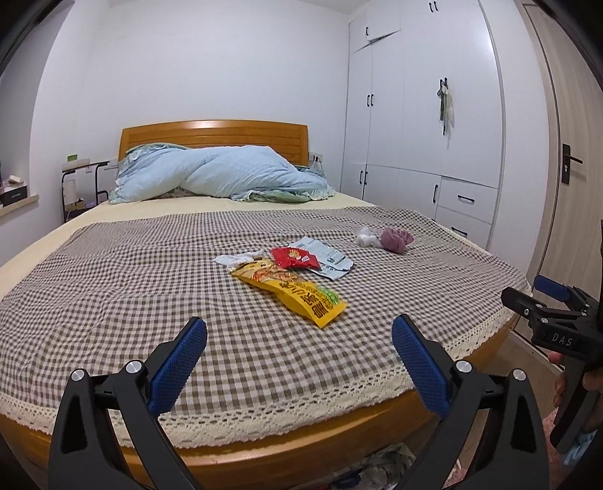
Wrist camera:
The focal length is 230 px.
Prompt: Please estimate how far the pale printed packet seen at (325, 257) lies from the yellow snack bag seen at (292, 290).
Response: 213 mm

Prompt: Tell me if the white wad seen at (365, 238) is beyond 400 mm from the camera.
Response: yes

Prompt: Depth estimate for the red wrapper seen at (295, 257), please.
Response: 478 mm

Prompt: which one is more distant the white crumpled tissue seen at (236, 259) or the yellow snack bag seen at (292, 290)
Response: the white crumpled tissue

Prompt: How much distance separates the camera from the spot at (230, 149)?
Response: 1293 mm

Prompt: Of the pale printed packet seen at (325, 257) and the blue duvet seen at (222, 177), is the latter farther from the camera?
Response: yes

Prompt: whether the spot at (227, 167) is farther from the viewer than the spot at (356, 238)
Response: yes

